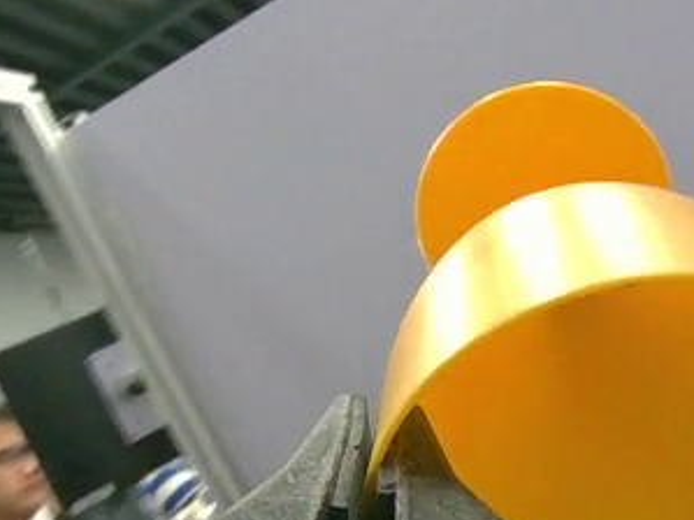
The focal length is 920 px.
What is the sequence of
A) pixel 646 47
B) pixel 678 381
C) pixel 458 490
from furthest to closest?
1. pixel 646 47
2. pixel 678 381
3. pixel 458 490

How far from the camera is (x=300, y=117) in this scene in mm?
868

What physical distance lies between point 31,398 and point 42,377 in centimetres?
2.7

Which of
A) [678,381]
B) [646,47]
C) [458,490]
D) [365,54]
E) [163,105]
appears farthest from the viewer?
[163,105]

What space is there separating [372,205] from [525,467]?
68.0 centimetres

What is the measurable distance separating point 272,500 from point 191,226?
2.699ft

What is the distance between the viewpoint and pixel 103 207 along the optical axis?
0.929m

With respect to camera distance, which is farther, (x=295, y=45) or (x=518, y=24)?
(x=295, y=45)

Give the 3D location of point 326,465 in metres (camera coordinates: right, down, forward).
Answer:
(-0.002, 0.025, 0.109)

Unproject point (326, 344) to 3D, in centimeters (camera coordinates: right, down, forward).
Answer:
(-1.9, 8.1, 87.3)

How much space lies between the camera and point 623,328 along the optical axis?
0.598 ft

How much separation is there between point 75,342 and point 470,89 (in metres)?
0.566

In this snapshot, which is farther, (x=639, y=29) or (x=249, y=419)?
(x=249, y=419)

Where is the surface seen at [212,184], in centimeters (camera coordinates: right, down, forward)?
(-12.8, -7.2, 89.7)

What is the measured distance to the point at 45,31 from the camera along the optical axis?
11.801ft

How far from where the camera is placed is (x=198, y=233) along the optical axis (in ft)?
2.966

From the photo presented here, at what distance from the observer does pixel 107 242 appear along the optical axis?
3.006 feet

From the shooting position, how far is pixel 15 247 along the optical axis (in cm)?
490.4

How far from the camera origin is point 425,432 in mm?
124

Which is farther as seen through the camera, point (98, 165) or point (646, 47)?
point (98, 165)

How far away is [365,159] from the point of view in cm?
85.3

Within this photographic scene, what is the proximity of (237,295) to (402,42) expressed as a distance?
11.24 inches

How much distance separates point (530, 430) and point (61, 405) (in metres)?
0.967
